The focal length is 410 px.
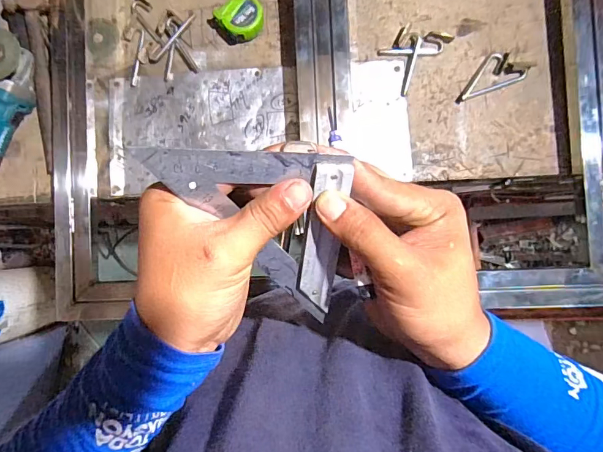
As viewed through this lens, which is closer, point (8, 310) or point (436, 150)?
point (436, 150)

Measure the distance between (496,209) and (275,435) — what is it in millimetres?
1220

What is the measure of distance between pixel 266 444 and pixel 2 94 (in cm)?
62.2

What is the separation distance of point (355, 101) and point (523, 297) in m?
0.372

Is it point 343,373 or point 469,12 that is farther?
point 469,12

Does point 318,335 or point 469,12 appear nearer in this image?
point 318,335

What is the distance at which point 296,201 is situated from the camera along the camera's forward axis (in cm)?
23.3

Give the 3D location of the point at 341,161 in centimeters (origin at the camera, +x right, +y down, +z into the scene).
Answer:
(2.3, -3.8, 24.0)

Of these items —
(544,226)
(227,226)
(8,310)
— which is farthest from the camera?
(544,226)

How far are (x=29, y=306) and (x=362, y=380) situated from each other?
4.114ft

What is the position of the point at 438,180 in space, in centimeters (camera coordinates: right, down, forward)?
(20.6, -7.0, 63.7)

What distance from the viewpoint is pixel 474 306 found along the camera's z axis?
0.824 feet

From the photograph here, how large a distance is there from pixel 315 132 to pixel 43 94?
0.435 metres

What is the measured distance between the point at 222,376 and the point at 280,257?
0.105m

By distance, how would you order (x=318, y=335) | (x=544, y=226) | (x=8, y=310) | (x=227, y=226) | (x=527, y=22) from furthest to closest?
(x=544, y=226)
(x=8, y=310)
(x=527, y=22)
(x=318, y=335)
(x=227, y=226)

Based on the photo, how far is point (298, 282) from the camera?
0.277 meters

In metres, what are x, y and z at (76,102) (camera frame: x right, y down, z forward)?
(-0.337, -0.185, 0.574)

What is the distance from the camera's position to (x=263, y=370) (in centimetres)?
27.7

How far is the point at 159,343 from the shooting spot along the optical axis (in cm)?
22.3

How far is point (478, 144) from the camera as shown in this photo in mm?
634

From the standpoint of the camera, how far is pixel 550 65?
24.74 inches

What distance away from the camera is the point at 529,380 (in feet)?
0.901

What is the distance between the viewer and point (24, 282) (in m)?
1.166
